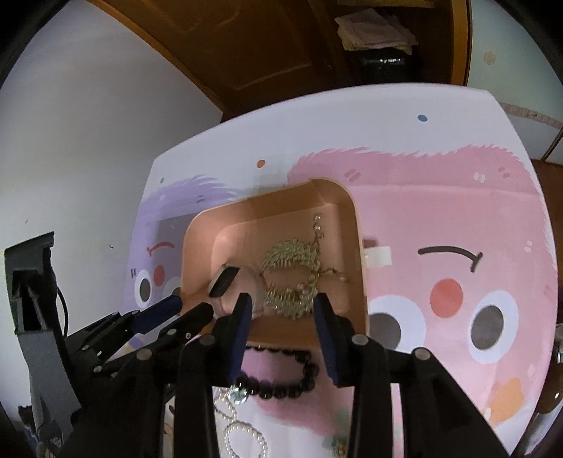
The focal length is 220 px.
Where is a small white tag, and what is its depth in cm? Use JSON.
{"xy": [378, 255], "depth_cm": 14.9}
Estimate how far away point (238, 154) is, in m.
0.281
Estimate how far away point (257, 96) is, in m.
1.188
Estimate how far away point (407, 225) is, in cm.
17.1
